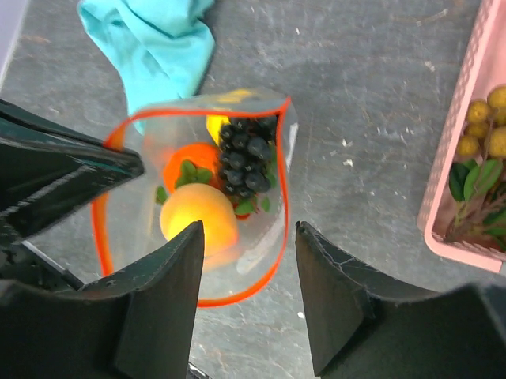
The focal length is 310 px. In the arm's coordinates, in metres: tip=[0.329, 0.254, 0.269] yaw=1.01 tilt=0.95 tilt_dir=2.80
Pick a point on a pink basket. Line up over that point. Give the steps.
Pink basket: pixel (436, 203)
Where the gripper would land: (308, 209)
Gap right in the picture: about 0.125 m
Gap up in the picture: about 0.009 m
Picture right, in the arm's axes = (cos(yaw), sin(yaw)) = (cos(1.01), sin(1.01)) = (0.532, 0.847)
Picture up, in the arm's axes = (-sin(yaw), cos(yaw)) = (-0.847, 0.532)
Move = gap right * picture right + gap up * picture up = 0.125 * (0.532, 0.847) + 0.009 * (-0.847, 0.532) = (0.059, 0.111) m
Target = tip + move = (0.329, 0.254) + (0.059, 0.111) = (0.388, 0.365) m
Distance to move = sqrt(0.059^2 + 0.111^2) = 0.126 m
Lined up already (within 0.02 m)? 0.126 >= 0.02, so no
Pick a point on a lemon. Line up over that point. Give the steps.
Lemon: pixel (468, 146)
Where the gripper would land: (308, 209)
Gap right in the picture: about 0.160 m
Gap up in the picture: about 0.064 m
Picture right, in the arm's axes = (cos(yaw), sin(yaw)) = (cos(1.01), sin(1.01)) = (0.532, 0.847)
Picture up, in the arm's axes = (-sin(yaw), cos(yaw)) = (-0.847, 0.532)
Move = gap right * picture right + gap up * picture up = 0.160 * (0.532, 0.847) + 0.064 * (-0.847, 0.532) = (0.031, 0.170) m
Target = tip + move = (0.329, 0.254) + (0.031, 0.170) = (0.360, 0.424) m
Distance to move = sqrt(0.031^2 + 0.170^2) = 0.173 m
Lined up already (within 0.02 m)? 0.173 >= 0.02, so no
